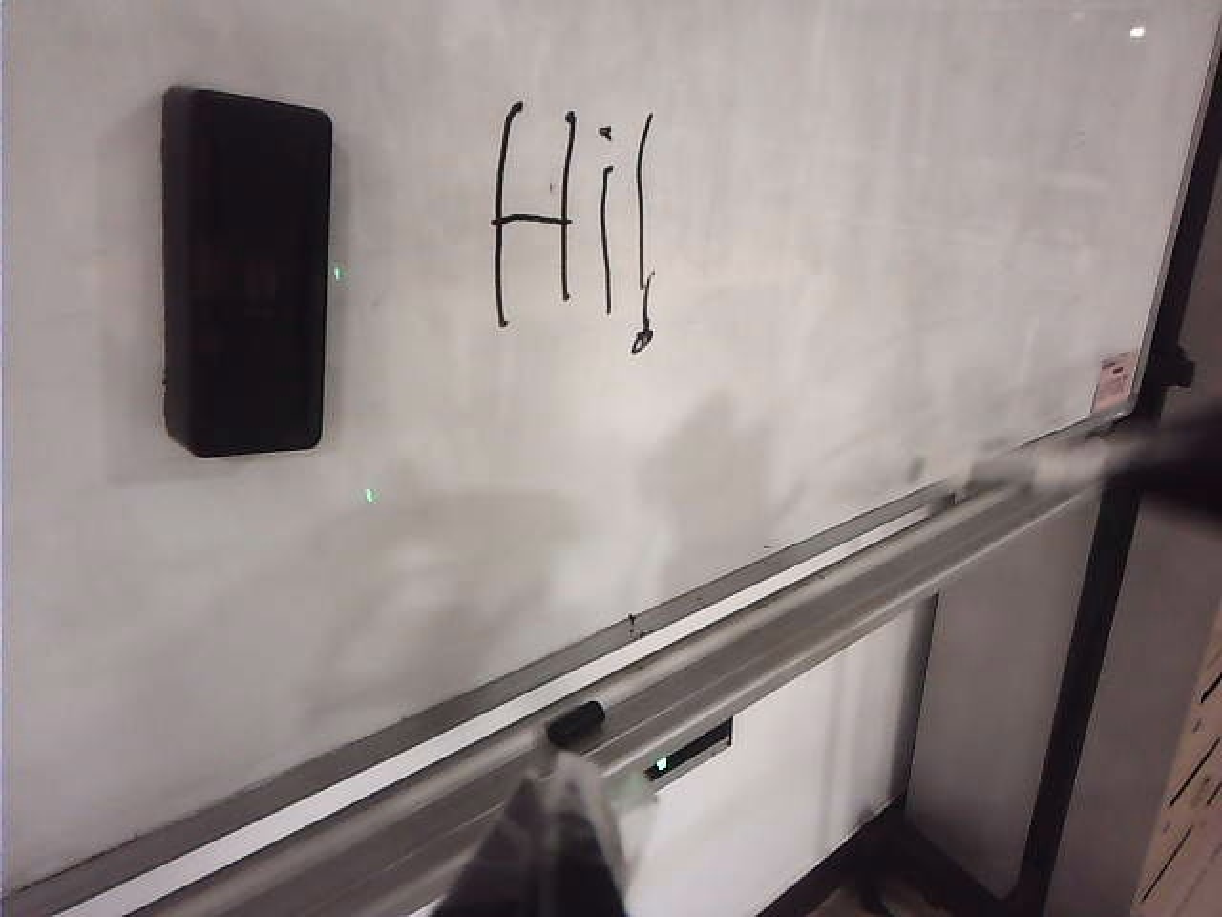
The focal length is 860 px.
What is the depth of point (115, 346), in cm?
30.5
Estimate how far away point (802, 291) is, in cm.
55.8
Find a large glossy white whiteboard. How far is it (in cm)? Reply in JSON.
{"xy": [802, 251], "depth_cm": 54.5}
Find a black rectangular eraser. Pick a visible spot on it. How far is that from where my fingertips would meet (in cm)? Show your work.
Where the fingertips would meet: at (542, 808), depth ≈ 9.5 cm
Black rectangular eraser: at (245, 274), depth ≈ 30.5 cm
Ahead = object depth − fingertip depth = 30.5 − 9.5 = 21.0 cm
Right of the fingertips ≈ -12.5 cm
Down from the fingertips ≈ -10.3 cm
Distance = √(ahead² + right² + down²) = √(21.0² + (-12.5)² + (-10.3)²) = 26.5 cm
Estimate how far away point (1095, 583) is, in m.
1.150
